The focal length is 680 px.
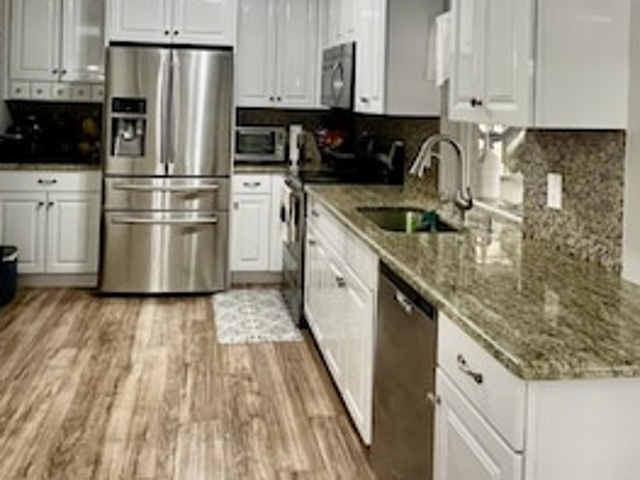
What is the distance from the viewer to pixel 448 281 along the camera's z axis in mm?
2007

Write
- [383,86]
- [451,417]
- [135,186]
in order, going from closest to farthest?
[451,417], [383,86], [135,186]

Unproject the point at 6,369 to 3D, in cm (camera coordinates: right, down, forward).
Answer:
(-158, 61, 354)

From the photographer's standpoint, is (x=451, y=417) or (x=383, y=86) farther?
(x=383, y=86)

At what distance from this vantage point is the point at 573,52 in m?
1.97

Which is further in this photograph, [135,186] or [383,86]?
[135,186]

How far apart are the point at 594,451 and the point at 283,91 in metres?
4.05

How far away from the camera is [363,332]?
2732 millimetres

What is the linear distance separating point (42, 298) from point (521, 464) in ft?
13.0

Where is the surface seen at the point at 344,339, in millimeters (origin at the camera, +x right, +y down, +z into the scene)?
(98, 395, 3078)

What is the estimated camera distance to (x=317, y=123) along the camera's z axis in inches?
216

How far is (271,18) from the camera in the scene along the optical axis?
16.4 ft

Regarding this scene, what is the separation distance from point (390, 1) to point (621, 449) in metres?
2.58

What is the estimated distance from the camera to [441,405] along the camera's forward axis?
1.91m

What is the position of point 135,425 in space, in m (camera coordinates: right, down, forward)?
(-0.78, 0.73, 3.03)

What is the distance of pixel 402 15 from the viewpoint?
3.49m

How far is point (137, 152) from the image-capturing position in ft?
15.0

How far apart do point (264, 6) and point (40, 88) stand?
70.9 inches

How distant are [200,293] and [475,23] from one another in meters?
3.19

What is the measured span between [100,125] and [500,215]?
3.25 meters

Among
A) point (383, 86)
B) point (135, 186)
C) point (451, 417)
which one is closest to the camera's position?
point (451, 417)

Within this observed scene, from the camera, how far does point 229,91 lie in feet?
15.2
